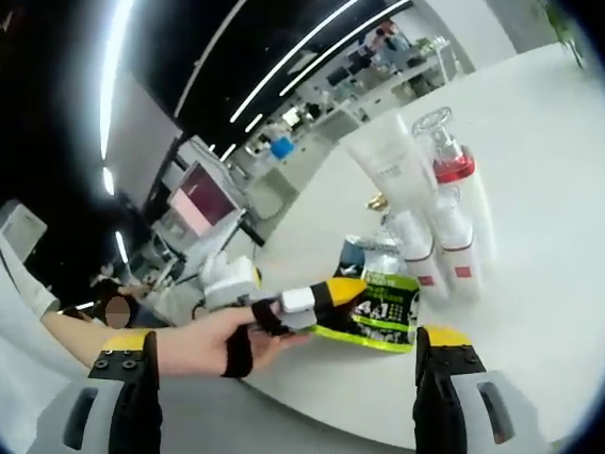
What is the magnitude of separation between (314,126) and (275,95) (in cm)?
295.8

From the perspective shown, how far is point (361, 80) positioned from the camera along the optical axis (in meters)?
3.563

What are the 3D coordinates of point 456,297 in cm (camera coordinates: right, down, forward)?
(15.9, 7.0, 18.3)

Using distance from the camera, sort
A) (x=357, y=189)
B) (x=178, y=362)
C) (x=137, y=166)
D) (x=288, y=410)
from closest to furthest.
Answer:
1. (x=178, y=362)
2. (x=288, y=410)
3. (x=357, y=189)
4. (x=137, y=166)

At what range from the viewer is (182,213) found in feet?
2.860

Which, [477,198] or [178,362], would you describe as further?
[178,362]

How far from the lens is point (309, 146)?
2595 mm

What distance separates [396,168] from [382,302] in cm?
15.0

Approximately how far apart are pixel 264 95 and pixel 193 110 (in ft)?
5.116

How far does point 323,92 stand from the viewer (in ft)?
13.610

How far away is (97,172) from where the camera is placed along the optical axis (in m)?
2.129

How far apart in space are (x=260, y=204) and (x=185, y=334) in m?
3.516

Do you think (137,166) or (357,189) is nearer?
(357,189)

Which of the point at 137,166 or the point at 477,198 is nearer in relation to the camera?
the point at 477,198

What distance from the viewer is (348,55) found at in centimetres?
361.2

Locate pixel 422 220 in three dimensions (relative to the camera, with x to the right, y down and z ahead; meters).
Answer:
(0.098, -0.006, 0.166)

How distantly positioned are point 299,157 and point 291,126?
7.198ft

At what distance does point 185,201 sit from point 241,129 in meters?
4.377

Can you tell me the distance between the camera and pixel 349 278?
255 mm

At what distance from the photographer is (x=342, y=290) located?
0.237m

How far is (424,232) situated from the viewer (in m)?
0.166

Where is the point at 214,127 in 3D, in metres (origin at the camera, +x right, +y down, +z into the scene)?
(-1.864, -2.185, 4.295)

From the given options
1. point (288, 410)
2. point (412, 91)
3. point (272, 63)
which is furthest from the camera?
point (272, 63)
